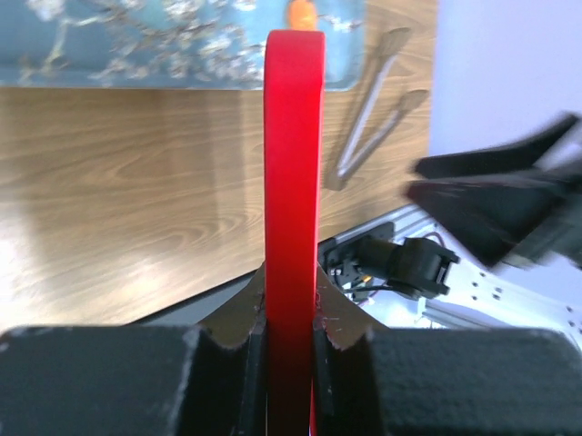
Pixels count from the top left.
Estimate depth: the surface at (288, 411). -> 0.092 meters
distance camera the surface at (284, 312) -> 0.086 meters
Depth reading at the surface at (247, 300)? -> 0.095 meters
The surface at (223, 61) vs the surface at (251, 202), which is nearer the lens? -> the surface at (223, 61)
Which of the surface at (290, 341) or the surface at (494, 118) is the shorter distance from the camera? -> the surface at (290, 341)
